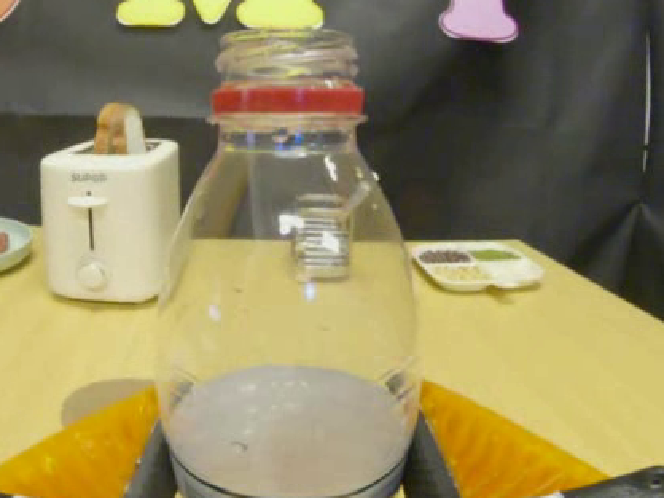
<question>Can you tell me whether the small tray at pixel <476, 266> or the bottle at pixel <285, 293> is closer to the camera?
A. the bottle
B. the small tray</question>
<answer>A.</answer>
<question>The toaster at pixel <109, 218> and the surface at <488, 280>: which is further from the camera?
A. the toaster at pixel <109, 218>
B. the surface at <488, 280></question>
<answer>B.</answer>
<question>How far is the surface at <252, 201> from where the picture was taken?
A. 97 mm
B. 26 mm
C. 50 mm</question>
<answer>A.</answer>
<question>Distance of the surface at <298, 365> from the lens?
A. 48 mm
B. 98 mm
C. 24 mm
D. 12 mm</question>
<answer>B.</answer>
